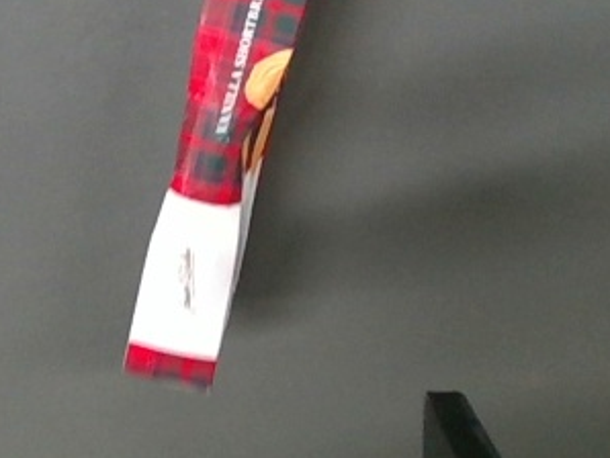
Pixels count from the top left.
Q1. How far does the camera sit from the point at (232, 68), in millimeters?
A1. 313 mm.

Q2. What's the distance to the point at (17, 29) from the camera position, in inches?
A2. 15.8 in.

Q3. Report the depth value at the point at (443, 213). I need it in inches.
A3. 17.3 in.

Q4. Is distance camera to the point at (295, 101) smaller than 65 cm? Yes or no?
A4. Yes.

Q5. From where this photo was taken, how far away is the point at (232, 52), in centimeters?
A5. 31.1 cm.

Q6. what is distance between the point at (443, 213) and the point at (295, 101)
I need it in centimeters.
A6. 10.2 cm.

